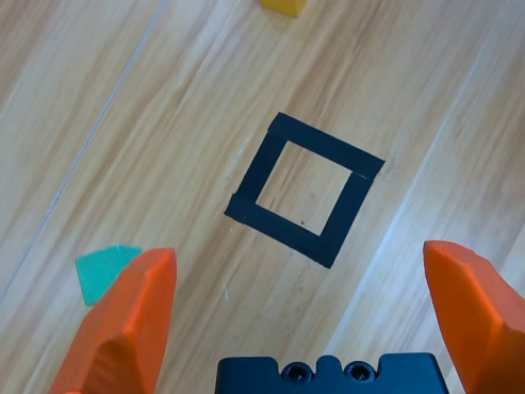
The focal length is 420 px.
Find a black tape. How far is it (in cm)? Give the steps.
Position in the image: (322, 248)
Edges: (277, 240), (330, 135)
Size in pixels = √((330 − 277)² + (240 − 135)²) = 118 px
Physical size ≈ 10.1 cm
Distance = focal length × physical size ÷ size in pixels = 420 × 10.1 ÷ 118 = 35.9 cm
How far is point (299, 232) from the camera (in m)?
0.354
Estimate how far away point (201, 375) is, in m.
0.353
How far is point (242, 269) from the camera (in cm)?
35.8
